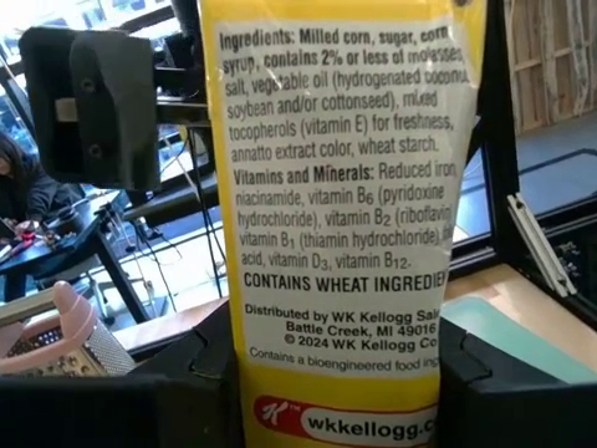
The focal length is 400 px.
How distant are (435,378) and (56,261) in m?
2.042

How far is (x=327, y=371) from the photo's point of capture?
0.065m

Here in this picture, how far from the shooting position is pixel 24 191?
7.940ft

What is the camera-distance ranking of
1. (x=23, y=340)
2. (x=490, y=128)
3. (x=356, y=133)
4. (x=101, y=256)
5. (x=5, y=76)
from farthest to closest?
(x=5, y=76) → (x=101, y=256) → (x=490, y=128) → (x=23, y=340) → (x=356, y=133)

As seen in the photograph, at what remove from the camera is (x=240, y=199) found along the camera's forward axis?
0.212 feet

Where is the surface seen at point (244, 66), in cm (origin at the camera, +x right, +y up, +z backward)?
(-0.8, 2.4, -6.0)

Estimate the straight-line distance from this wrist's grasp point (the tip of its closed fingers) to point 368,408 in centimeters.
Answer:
4.6

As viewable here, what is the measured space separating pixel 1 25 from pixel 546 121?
4175 millimetres

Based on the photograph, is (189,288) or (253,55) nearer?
(253,55)

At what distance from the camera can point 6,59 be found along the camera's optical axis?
8.840ft

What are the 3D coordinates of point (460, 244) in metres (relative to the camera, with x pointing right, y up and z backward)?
(0.269, -0.034, -0.682)

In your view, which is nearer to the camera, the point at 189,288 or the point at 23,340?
the point at 23,340

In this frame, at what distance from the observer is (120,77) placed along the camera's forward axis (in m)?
0.152

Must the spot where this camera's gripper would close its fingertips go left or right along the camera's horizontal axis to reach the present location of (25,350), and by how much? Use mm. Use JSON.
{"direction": "left", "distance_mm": 332}

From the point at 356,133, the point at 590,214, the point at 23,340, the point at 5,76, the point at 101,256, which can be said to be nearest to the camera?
the point at 356,133

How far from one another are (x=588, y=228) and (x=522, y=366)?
0.713m

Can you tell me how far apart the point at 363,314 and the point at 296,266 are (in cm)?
1.3

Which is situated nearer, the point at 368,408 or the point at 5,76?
the point at 368,408

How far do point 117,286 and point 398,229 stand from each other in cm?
239.8

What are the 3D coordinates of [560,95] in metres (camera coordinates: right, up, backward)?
(2.086, 1.029, -3.312)

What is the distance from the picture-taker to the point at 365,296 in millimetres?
63

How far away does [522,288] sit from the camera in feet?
1.928

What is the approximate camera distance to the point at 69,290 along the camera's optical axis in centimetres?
46.0

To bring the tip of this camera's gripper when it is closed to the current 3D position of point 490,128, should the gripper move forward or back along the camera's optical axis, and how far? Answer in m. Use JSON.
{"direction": "forward", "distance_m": 0.456}

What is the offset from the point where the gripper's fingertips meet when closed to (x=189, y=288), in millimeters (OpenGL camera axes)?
(-710, -394, -2453)

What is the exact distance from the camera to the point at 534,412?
1.80 inches

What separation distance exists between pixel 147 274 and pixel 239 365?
2.850 meters
